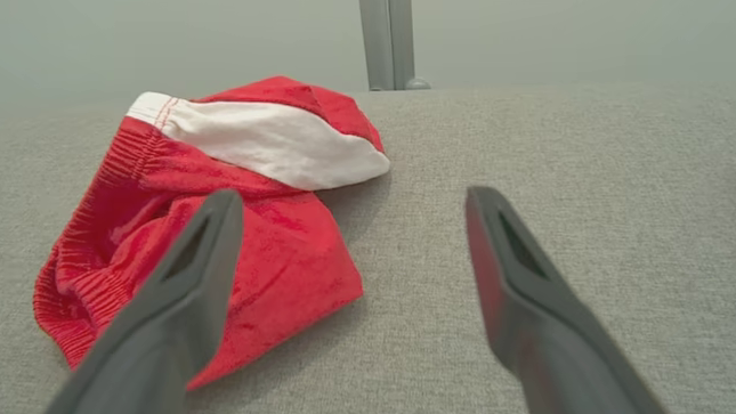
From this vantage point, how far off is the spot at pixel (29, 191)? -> 0.391 m from the camera.
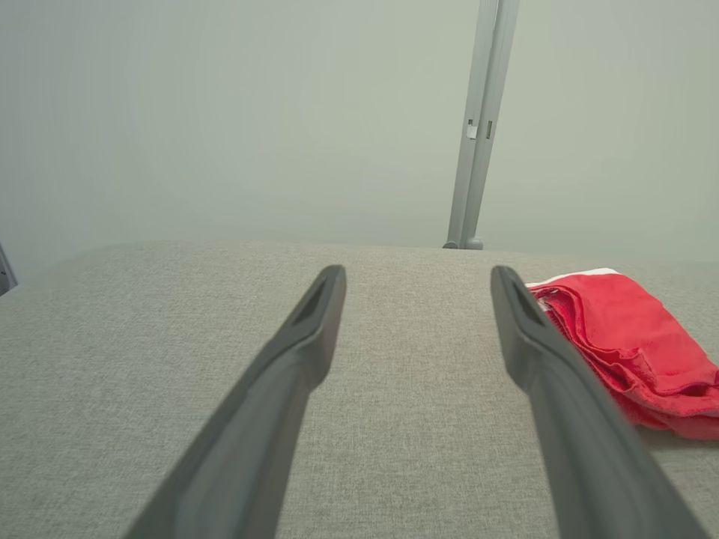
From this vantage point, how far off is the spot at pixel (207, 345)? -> 0.312 m from the camera.
